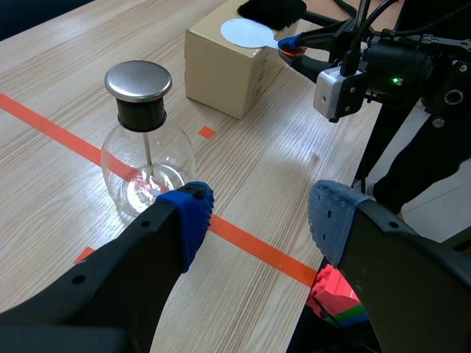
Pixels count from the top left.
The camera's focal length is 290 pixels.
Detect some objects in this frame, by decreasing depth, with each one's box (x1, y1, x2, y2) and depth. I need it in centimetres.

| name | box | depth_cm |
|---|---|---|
| beige cardboard box | [185, 0, 297, 119] | 37.9 |
| red plastic block | [306, 265, 361, 316] | 26.3 |
| glass jar | [102, 61, 194, 215] | 25.8 |

